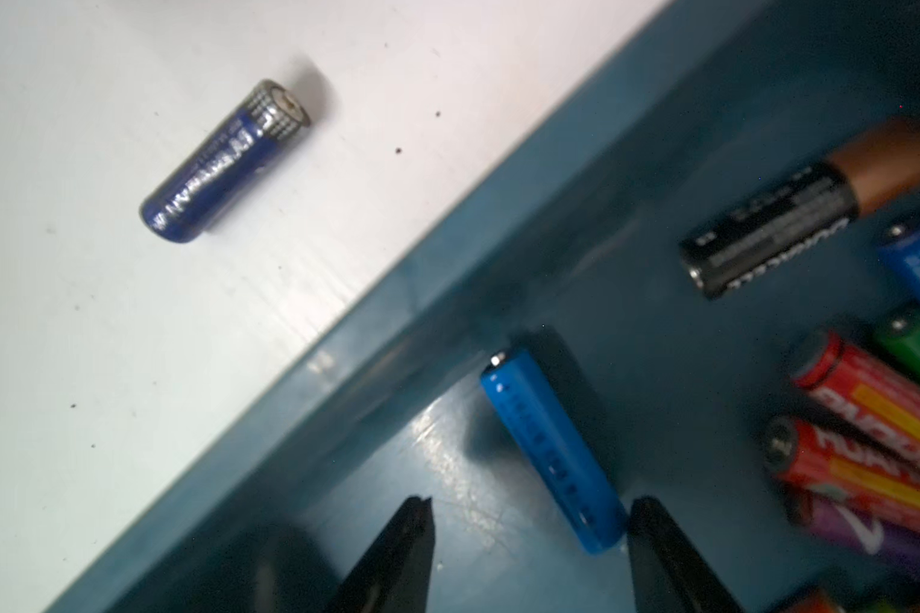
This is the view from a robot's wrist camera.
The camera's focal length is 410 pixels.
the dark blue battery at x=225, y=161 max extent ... 4.8 cm.
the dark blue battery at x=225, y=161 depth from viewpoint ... 9.9 cm.
